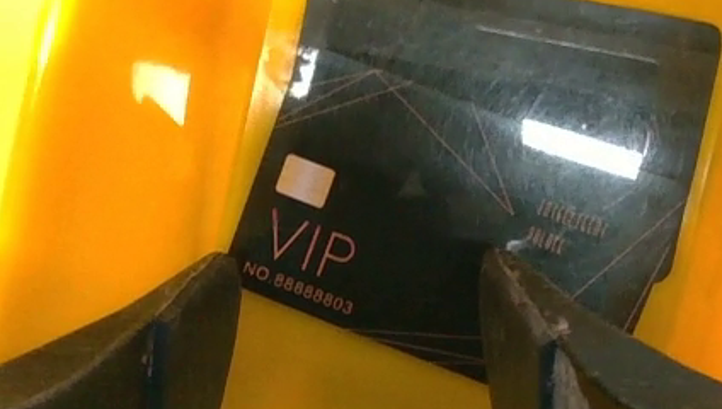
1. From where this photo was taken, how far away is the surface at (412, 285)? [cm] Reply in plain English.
15.4 cm from the camera.
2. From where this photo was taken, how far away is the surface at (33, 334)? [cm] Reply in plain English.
11.3 cm from the camera.
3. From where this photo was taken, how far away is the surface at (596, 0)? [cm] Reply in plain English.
14.5 cm from the camera.
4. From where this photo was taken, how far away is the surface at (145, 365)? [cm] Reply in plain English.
9.8 cm from the camera.
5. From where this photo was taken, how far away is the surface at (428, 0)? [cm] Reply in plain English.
15.0 cm from the camera.
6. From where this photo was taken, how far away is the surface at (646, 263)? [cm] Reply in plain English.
14.7 cm from the camera.
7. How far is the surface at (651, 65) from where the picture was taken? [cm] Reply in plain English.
The camera is 14.5 cm from the surface at (651, 65).
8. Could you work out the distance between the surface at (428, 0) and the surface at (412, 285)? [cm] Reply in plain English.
5.9 cm or so.
